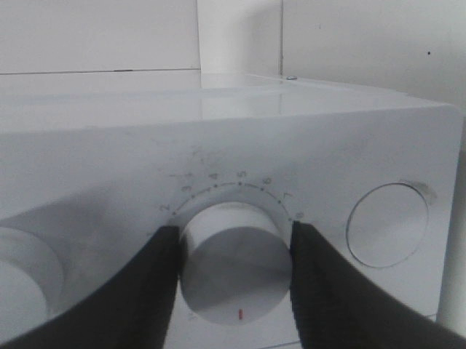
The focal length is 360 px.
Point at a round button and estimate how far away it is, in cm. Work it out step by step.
Position in the image: (386, 226)
Endpoints: (367, 266), (406, 184)
Size in pixels = sqrt((406 - 367)**2 + (266 - 184)**2) = 91 px
True size ~ 3.6 cm
Distance = focal length * true size / size in pixels = 360 * 3.6 / 91 = 14.2 cm
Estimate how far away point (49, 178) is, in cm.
11.3
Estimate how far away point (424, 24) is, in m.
0.180
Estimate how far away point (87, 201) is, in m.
0.117
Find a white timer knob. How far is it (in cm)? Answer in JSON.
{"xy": [231, 279], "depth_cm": 11.5}
